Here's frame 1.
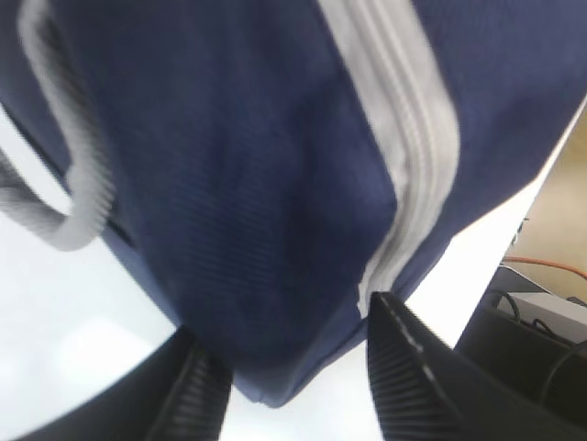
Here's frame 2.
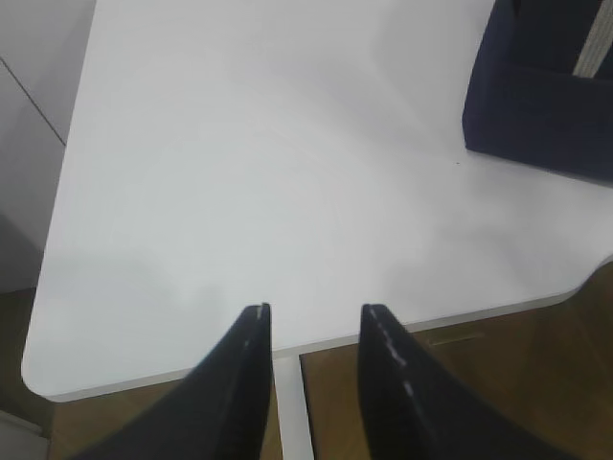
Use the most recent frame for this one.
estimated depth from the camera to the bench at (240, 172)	0.495 metres
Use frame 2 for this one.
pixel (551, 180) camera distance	0.459 metres
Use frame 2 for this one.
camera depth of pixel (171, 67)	0.612 metres
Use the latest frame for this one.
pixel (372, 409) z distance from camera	0.101 metres
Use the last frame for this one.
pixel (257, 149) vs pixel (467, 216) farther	pixel (257, 149)
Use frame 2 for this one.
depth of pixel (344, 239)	0.437 metres
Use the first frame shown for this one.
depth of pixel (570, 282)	1.204 metres
